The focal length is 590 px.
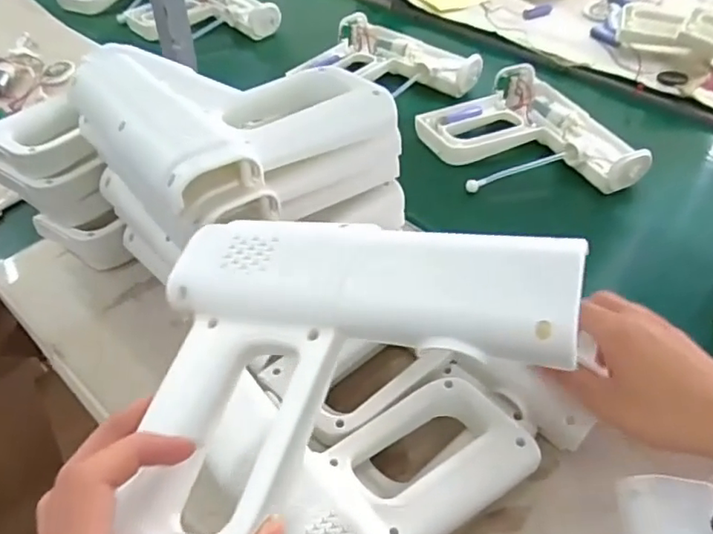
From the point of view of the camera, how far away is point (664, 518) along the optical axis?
1.225ft

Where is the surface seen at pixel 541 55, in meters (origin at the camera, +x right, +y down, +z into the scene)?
(0.263, -0.302, 0.853)

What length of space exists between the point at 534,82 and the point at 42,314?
2.076ft

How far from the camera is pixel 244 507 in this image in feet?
0.807

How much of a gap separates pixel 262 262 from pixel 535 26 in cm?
76.6

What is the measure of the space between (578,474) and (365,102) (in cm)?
30.9

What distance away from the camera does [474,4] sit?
960 millimetres

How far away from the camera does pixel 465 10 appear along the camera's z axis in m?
0.950

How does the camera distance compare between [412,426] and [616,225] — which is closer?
[412,426]

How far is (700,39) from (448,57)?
0.323 m

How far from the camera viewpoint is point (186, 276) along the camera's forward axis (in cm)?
31.2

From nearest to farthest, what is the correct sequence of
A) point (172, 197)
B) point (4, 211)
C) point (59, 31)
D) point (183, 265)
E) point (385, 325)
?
point (385, 325) → point (183, 265) → point (172, 197) → point (4, 211) → point (59, 31)

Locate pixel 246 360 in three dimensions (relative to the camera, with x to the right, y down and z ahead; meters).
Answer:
(-0.056, 0.048, 0.296)

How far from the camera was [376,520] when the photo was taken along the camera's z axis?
0.362 m

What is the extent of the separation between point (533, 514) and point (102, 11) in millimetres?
1045

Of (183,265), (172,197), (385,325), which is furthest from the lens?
(172,197)

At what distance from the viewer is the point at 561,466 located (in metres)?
0.439

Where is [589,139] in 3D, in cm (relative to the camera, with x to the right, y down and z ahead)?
(26.8, -14.8, 69.1)

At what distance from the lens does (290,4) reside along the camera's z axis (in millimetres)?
1018

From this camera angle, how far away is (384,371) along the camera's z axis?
49.0 cm

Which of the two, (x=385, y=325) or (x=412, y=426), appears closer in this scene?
(x=385, y=325)

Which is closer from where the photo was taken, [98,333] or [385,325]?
[385,325]

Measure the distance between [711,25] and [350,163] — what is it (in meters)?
0.635
